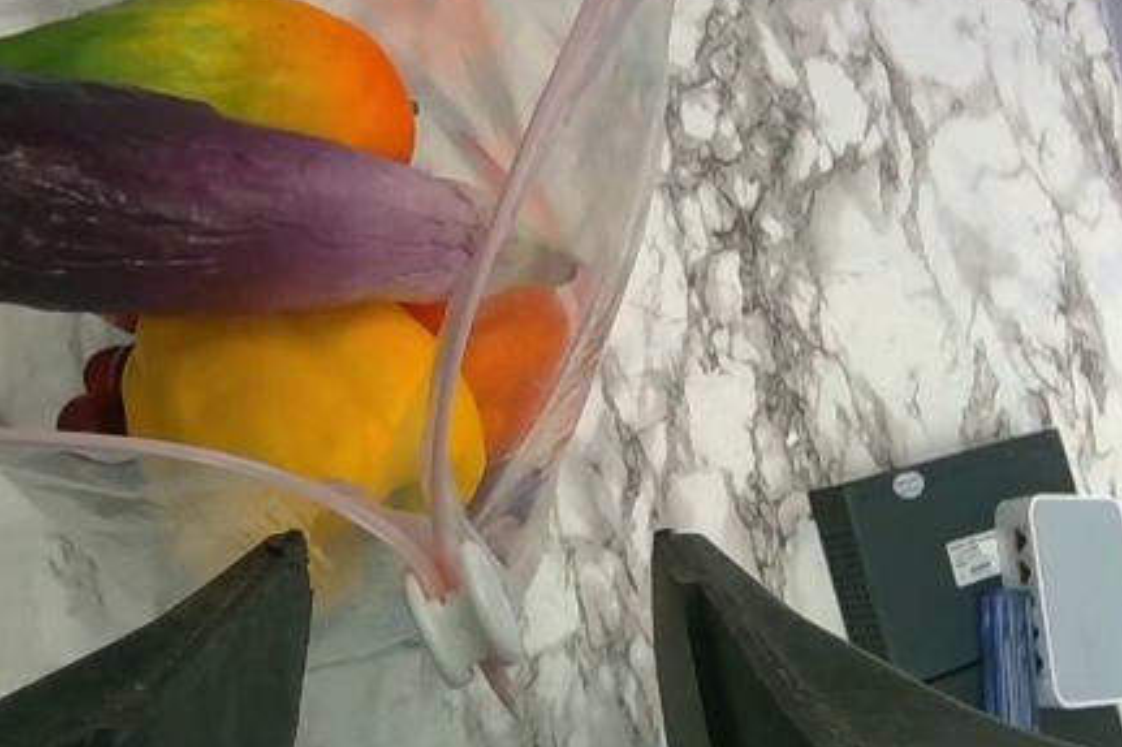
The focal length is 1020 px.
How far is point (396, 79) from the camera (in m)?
0.240
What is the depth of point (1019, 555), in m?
0.508
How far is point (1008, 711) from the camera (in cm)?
48.4
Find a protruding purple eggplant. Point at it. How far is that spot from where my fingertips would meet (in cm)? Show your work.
Where the fingertips would meet: pixel (485, 560), depth: about 14.9 cm
Protruding purple eggplant: pixel (105, 199), depth: about 17.5 cm
Forward = object depth - fingertip depth = 17.5 - 14.9 = 2.6 cm
Right of the fingertips: about -6.7 cm
Down from the fingertips: about -5.9 cm
Distance = sqrt(forward^2 + right^2 + down^2) = sqrt(2.6^2 + (-6.7)^2 + (-5.9)^2) = 9.3 cm
